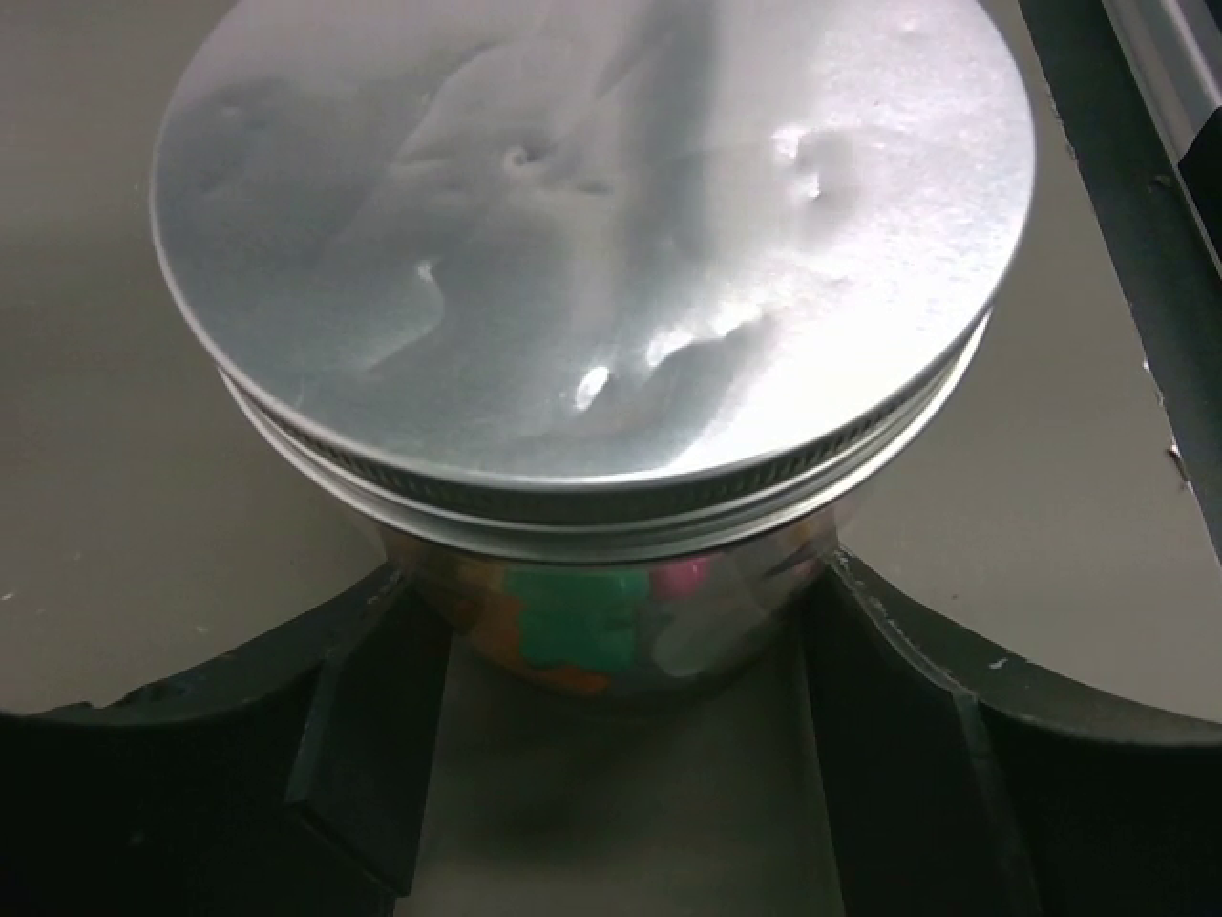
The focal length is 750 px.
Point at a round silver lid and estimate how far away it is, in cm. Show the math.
Position in the image: (531, 249)
Opposite edges: (163, 258), (1009, 258)
Size in the image = 1009 − 163 = 846 px
True size ≈ 7.1 cm
Distance = focal length × true size / size in the image = 750 × 7.1 / 846 = 6.3 cm
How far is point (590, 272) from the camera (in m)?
0.061
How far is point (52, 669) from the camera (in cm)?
15.0
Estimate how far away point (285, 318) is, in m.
0.061
